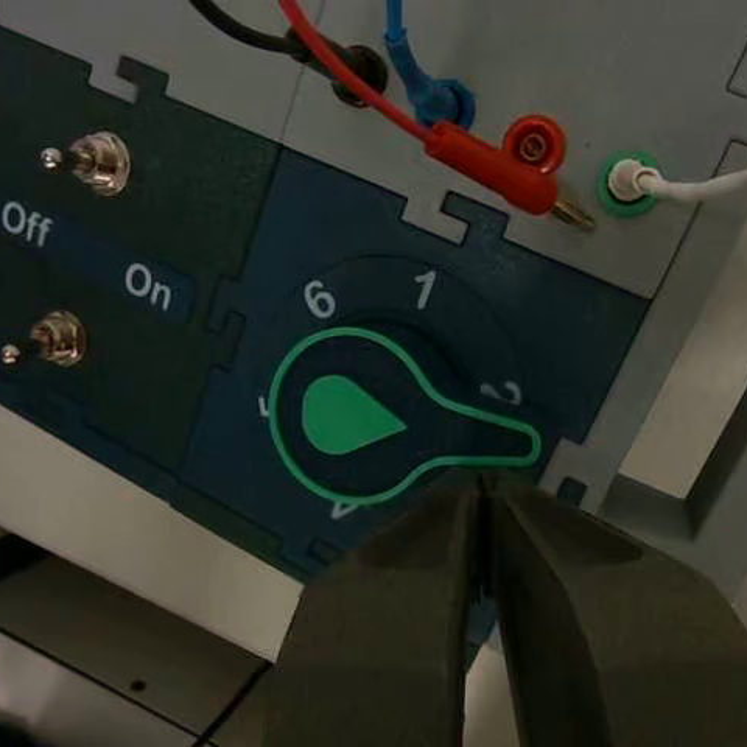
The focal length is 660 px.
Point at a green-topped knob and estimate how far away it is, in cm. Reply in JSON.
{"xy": [354, 417], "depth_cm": 15.0}
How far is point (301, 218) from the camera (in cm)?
16.8
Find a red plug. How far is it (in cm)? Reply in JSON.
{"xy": [494, 168], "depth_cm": 12.5}
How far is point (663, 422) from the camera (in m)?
0.235
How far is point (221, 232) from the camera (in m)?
0.175
